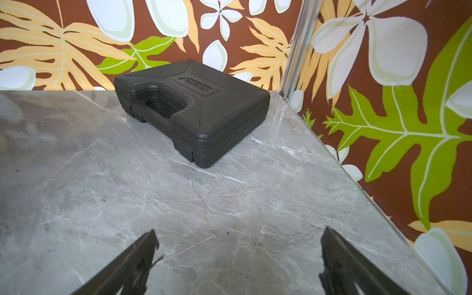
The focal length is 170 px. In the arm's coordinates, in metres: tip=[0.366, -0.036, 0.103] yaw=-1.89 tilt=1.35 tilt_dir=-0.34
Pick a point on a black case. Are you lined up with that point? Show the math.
Black case: at (205, 108)
Going straight down, the gripper lands at: (226, 287)
Gap right in the image ≈ -0.043 m
Gap up in the image ≈ 0.185 m
Image right, in the arm's axes = (cos(yaw), sin(yaw)) = (cos(-1.89), sin(-1.89)) = (-0.314, -0.949)
Image up, in the arm's axes = (-sin(yaw), cos(yaw)) = (0.949, -0.314)
Move = gap right × image right + gap up × image up = -0.043 × (-0.314, -0.949) + 0.185 × (0.949, -0.314) = (0.189, -0.017) m
Target = tip + move = (0.366, -0.036) + (0.189, -0.017) = (0.555, -0.053) m
Length of the move = √(0.189² + (-0.017)²) = 0.190 m
Lined up (within 0.02 m)? 0.190 ≥ 0.02, so no
